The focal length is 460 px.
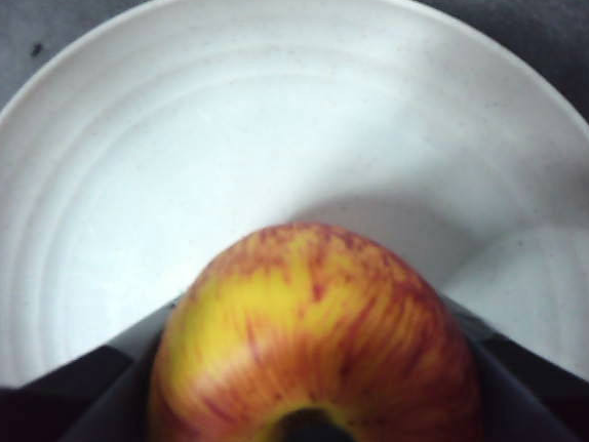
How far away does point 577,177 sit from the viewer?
0.361 feet

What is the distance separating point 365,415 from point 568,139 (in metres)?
0.079

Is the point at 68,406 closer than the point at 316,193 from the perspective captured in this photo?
Yes

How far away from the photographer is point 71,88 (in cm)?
12.7

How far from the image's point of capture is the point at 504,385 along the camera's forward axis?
88 millimetres

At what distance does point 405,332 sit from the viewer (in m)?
0.079

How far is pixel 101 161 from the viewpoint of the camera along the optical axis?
0.140m

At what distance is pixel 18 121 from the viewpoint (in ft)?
0.420

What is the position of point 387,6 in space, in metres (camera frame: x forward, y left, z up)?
(0.107, -0.022, 0.050)

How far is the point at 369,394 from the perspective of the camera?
0.078m

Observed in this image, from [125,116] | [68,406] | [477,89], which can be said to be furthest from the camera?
[125,116]

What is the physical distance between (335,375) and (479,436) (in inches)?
1.28

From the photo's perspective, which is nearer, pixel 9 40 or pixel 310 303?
pixel 310 303

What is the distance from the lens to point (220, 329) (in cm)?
7.9

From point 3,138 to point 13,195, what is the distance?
0.017m

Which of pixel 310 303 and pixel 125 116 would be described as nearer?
pixel 310 303

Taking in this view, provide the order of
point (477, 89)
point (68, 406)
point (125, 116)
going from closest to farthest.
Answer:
point (68, 406), point (477, 89), point (125, 116)

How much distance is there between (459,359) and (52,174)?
12.0 centimetres

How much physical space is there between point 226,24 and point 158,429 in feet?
0.312

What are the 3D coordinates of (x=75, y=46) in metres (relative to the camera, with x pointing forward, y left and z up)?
(0.121, 0.056, 0.045)

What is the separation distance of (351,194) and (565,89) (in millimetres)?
67

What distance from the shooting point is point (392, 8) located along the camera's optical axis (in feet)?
0.350

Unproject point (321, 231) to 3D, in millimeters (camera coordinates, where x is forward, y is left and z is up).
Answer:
(91, -5, -2)
